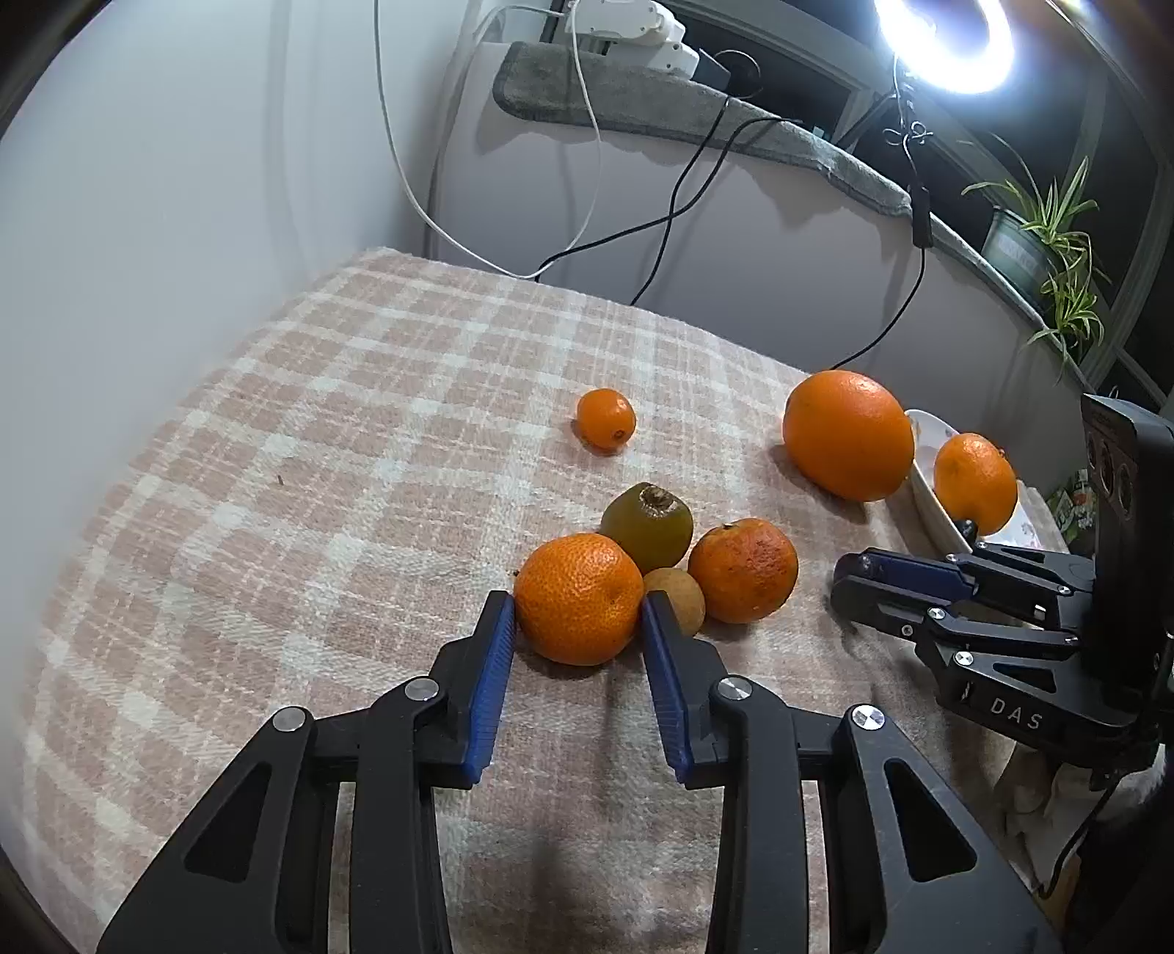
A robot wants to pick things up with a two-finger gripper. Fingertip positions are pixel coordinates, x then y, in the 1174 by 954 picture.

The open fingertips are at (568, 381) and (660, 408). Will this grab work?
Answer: No

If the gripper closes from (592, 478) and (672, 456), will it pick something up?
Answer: No

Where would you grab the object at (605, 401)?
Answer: [[551, 408], [652, 446]]

